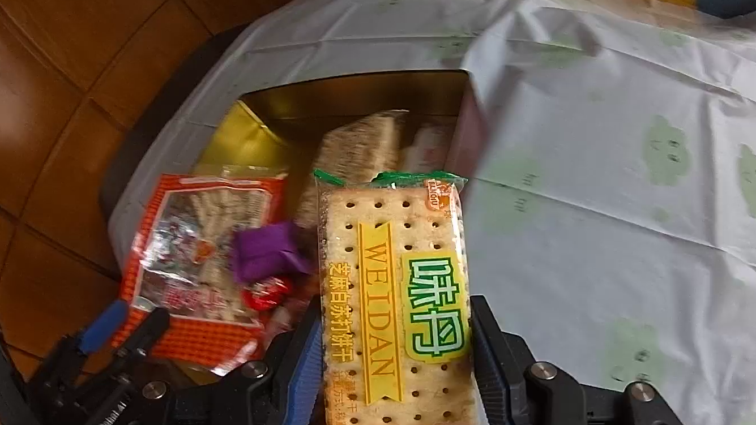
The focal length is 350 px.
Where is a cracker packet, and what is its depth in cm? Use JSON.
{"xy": [397, 313], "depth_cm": 10.3}
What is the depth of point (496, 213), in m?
0.233
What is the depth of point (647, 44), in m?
0.250
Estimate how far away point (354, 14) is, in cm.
45.4
